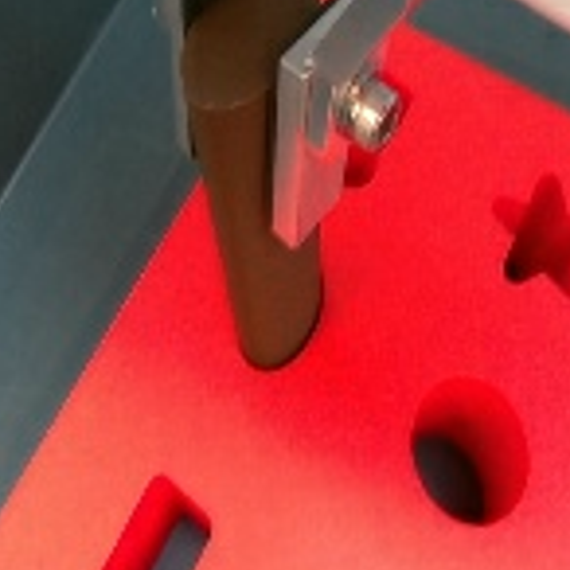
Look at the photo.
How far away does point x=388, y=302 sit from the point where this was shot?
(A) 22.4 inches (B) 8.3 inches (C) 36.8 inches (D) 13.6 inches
(B) 8.3 inches
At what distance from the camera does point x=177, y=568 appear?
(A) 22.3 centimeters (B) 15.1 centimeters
(A) 22.3 centimeters
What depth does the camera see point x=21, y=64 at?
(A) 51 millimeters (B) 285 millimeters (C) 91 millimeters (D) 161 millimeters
(B) 285 millimeters
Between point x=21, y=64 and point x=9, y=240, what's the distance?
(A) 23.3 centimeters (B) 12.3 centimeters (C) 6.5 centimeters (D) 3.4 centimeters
(C) 6.5 centimeters
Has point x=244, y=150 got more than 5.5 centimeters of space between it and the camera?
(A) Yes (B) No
(A) Yes
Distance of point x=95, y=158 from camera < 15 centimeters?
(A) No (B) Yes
(A) No
